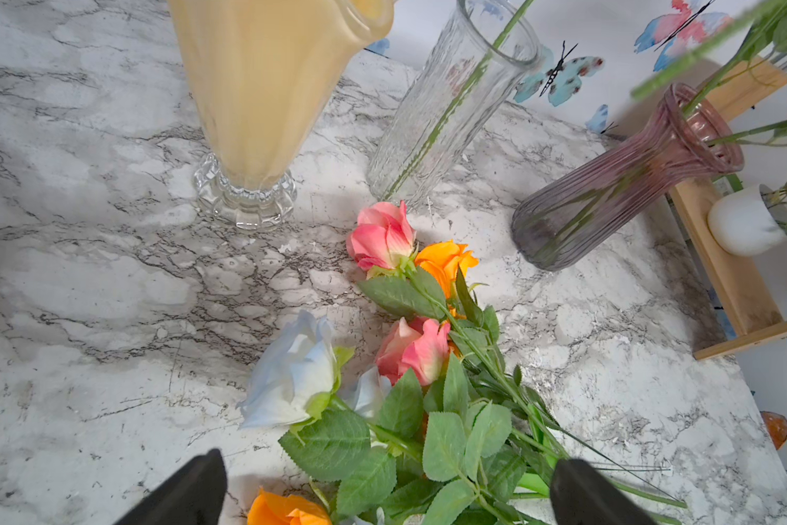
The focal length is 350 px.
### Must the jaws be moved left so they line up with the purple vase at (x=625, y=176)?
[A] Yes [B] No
B

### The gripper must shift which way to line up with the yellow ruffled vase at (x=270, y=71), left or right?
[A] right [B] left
B

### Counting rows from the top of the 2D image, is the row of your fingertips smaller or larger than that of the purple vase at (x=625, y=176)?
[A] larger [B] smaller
A

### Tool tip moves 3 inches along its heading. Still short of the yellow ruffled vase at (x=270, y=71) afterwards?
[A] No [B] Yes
B

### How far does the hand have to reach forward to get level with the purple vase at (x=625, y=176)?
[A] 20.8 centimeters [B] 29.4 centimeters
B

